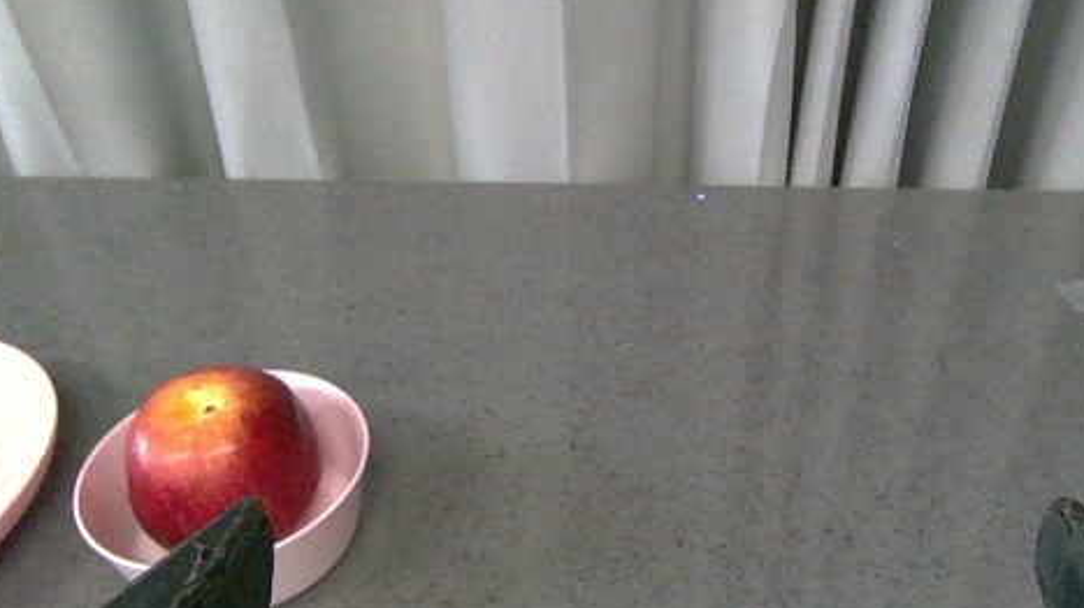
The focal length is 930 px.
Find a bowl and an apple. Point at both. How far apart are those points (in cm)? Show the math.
Bowl: at (105, 520), depth ≈ 36.4 cm
Apple: at (219, 435), depth ≈ 35.3 cm
Difference in the image plane ≈ 6.1 cm
Depth difference = 36.4 - 35.3 = 1.1 cm
Straight-line distance = sqrt(difference in the image plane^2 + depth difference^2) = sqrt(6.1^2 + 1.1^2) = 6.2 cm
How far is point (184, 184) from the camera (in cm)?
69.9
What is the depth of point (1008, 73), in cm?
63.2
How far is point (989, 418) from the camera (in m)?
0.471
